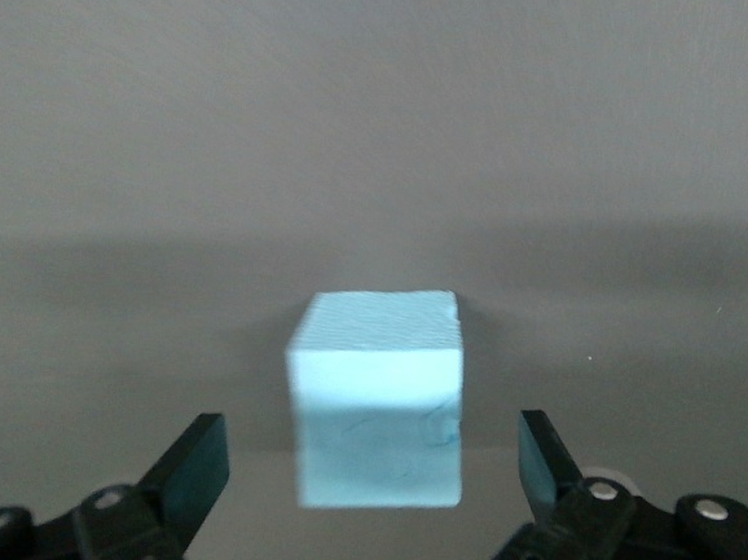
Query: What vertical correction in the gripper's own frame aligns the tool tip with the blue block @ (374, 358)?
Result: 27 mm up
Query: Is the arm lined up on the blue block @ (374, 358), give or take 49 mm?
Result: Yes
